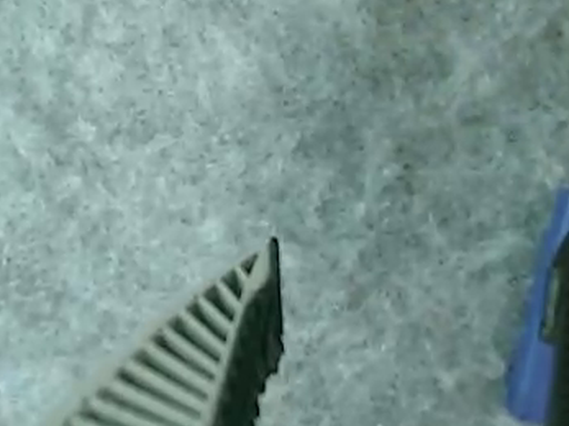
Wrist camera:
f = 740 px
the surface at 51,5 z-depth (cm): 14
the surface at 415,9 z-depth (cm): 14
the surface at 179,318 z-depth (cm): 11
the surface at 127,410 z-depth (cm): 9
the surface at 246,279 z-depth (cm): 12
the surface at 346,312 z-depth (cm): 15
